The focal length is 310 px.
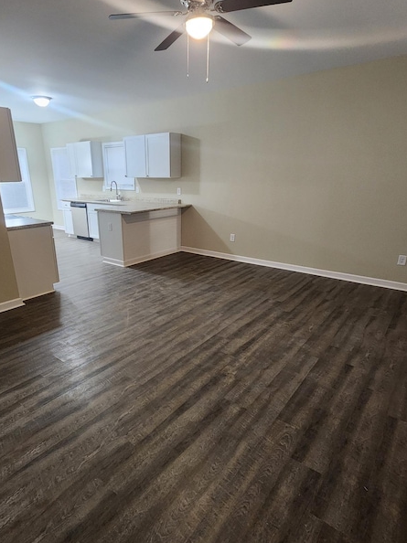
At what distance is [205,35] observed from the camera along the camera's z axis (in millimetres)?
2355

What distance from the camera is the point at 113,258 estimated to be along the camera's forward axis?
5.00 meters

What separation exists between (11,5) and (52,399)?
2.93 meters

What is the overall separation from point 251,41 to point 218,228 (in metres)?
2.79

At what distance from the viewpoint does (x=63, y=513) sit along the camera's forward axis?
51.0 inches

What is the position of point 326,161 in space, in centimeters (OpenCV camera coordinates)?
(160, -146, 442)

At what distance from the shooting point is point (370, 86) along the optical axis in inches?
157

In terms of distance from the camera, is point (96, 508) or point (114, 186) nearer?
point (96, 508)

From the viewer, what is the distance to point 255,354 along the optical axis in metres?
2.66

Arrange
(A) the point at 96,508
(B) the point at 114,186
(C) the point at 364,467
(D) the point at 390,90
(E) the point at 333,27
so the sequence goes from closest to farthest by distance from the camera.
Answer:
(A) the point at 96,508
(C) the point at 364,467
(E) the point at 333,27
(D) the point at 390,90
(B) the point at 114,186

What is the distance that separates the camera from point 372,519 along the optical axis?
1419 mm

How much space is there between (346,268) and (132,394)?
3.59m

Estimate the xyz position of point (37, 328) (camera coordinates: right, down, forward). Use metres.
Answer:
(-1.69, 0.58, 2.93)

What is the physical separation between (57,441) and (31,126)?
26.9 ft

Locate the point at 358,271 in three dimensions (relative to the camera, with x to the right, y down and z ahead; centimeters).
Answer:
(207, 1, 447)

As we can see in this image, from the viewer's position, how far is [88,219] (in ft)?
21.8

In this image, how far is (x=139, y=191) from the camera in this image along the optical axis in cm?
647

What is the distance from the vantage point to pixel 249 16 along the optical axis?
2.66 metres

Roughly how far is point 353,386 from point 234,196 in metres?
3.62

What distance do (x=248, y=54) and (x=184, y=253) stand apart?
3.21 meters

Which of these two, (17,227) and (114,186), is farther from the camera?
(114,186)

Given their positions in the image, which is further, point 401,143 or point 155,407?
point 401,143

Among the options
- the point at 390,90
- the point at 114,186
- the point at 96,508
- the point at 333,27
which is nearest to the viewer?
the point at 96,508
